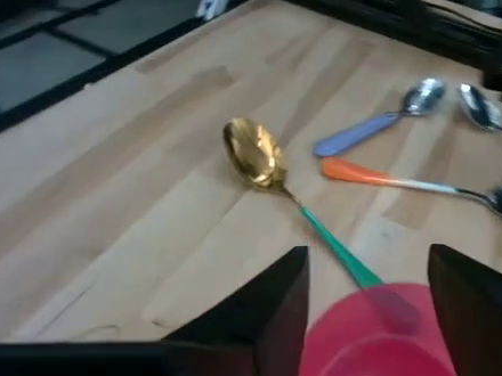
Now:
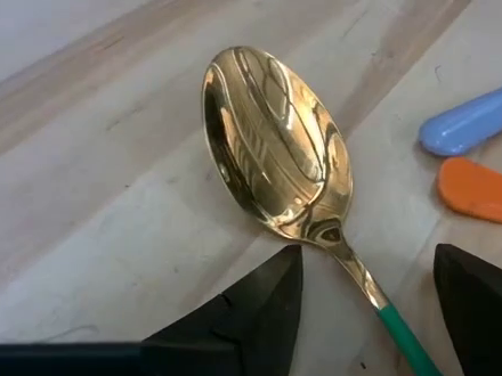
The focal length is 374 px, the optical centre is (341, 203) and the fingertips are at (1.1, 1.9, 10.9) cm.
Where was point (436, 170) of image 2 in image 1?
[321, 162]
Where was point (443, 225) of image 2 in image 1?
[326, 183]
